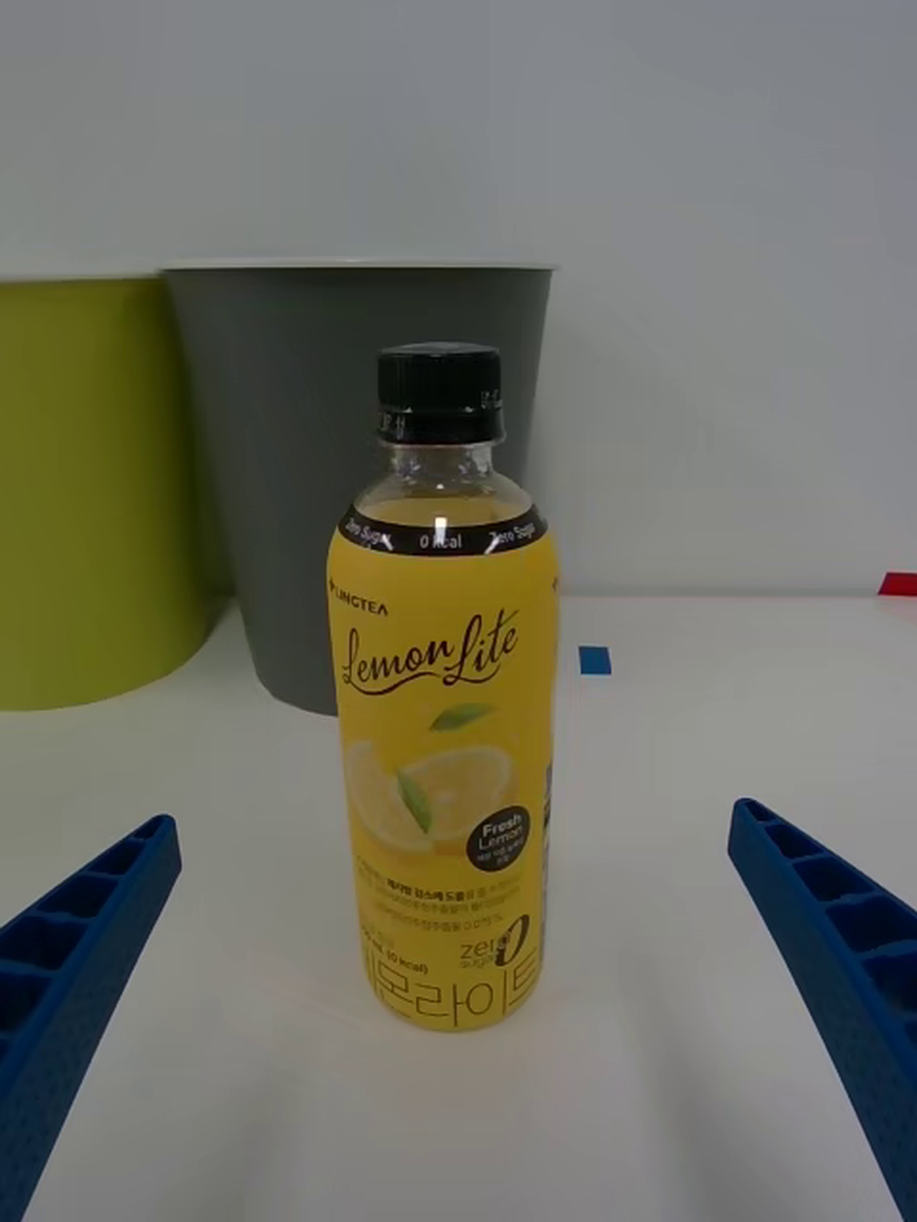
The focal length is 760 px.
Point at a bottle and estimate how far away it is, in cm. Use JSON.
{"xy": [444, 600], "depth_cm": 17.4}
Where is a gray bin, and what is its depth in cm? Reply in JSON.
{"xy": [285, 384], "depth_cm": 32.4}
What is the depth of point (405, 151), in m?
0.448
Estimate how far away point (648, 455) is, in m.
0.521
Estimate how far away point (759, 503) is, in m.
0.530
